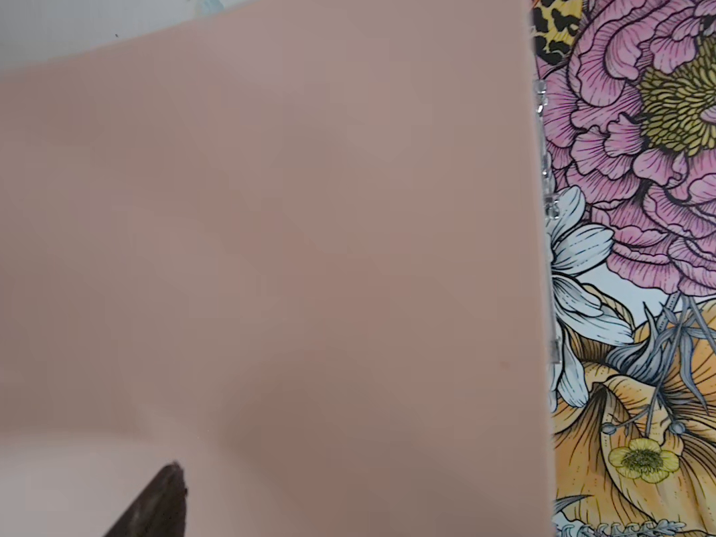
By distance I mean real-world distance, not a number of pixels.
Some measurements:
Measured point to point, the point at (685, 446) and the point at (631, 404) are 69 mm apart.
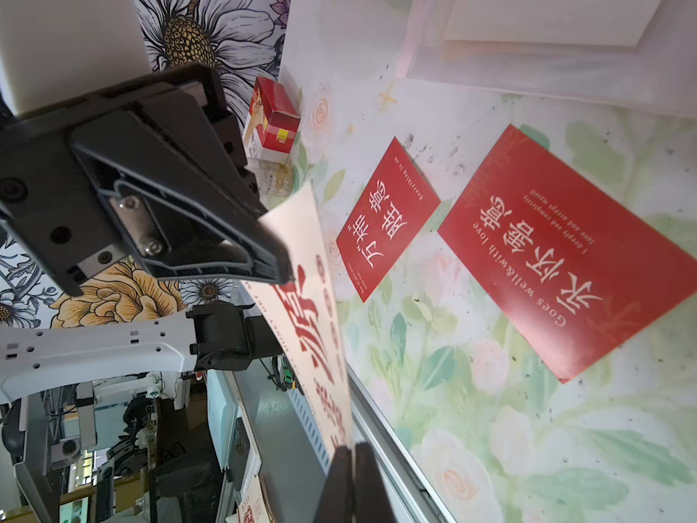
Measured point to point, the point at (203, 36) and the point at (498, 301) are 606 mm apart.
